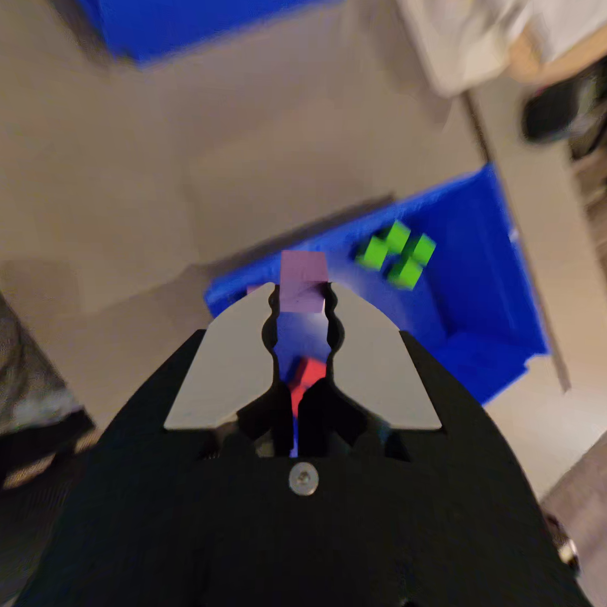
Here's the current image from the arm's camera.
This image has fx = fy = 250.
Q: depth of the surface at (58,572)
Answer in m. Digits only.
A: 0.041
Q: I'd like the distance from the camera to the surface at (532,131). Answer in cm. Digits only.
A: 38.6
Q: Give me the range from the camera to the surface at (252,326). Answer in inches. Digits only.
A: 3.8
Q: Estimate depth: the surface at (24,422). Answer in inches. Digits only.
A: 13.3
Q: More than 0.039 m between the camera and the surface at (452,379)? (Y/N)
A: Y
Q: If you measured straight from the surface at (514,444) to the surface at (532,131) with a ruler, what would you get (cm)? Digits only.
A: 48.8
